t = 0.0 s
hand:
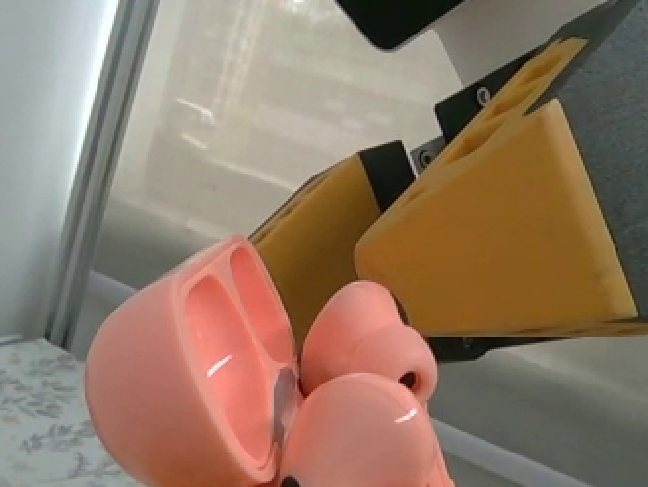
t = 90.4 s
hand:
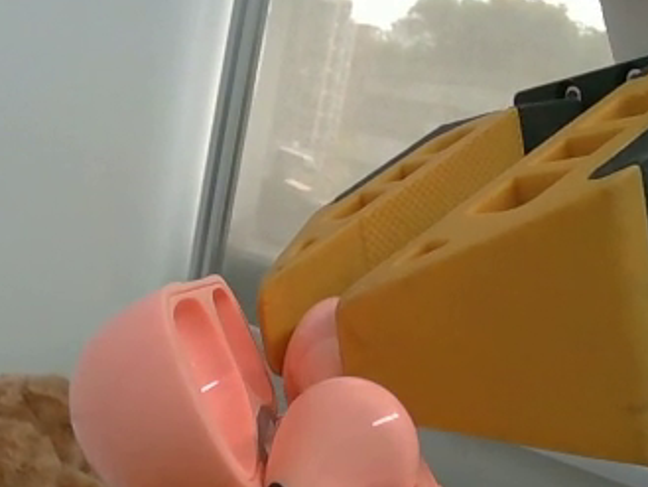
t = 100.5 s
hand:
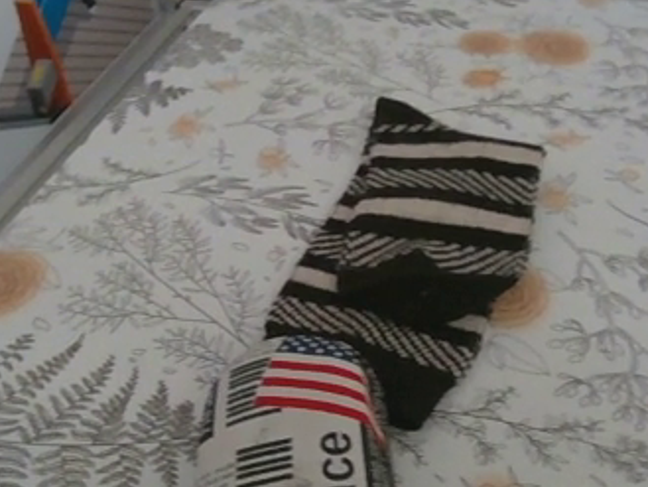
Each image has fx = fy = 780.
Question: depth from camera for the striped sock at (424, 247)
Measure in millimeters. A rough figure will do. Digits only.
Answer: 326

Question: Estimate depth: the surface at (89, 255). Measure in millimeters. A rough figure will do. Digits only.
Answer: 351

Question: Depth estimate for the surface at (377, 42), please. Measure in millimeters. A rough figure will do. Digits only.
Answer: 475

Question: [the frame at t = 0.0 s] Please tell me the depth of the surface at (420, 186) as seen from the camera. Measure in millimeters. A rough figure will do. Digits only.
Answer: 128

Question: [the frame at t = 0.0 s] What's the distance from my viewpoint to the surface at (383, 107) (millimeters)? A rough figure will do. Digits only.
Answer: 819

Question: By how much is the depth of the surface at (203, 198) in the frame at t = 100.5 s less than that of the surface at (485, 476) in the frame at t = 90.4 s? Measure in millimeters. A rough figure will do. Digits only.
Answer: 491

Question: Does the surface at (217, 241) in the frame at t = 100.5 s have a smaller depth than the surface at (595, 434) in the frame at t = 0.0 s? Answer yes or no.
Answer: yes

